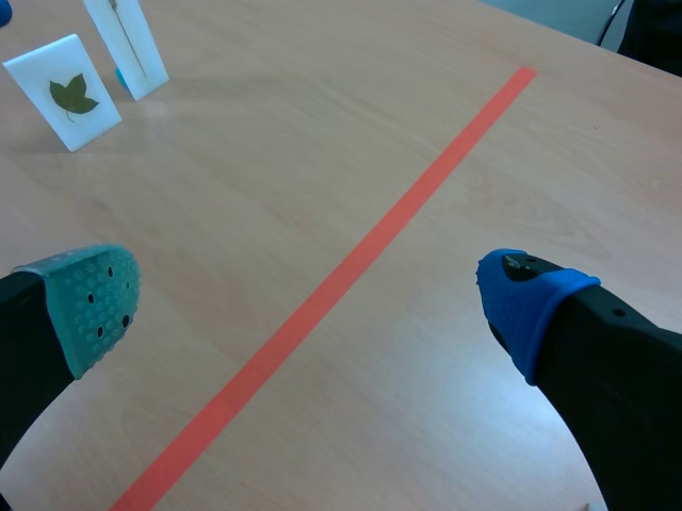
(1) how wide would u say the lobed-leaf card at 71,95 is
Report lengths in meters. Roughly is fine.
Solution: 0.06
(2) Estimate the distance that separates the lobed-leaf card at 71,95 and the thin-blade card at 128,44. Report lengths in meters. Roughly is fine.
Solution: 0.08
(3) How far is the thin-blade card at 128,44 from where the picture was taken? Report lengths in meters. Roughly is fine.
Solution: 0.40
